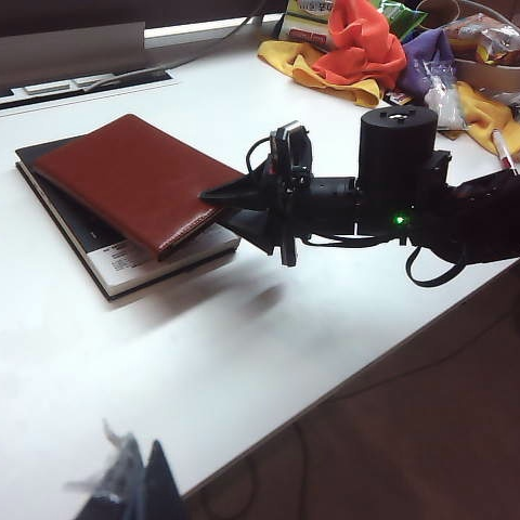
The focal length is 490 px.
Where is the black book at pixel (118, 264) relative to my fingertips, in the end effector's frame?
Left: 0.069 metres, down: 0.174 metres, forward: 0.385 metres
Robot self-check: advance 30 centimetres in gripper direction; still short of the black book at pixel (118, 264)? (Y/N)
Y
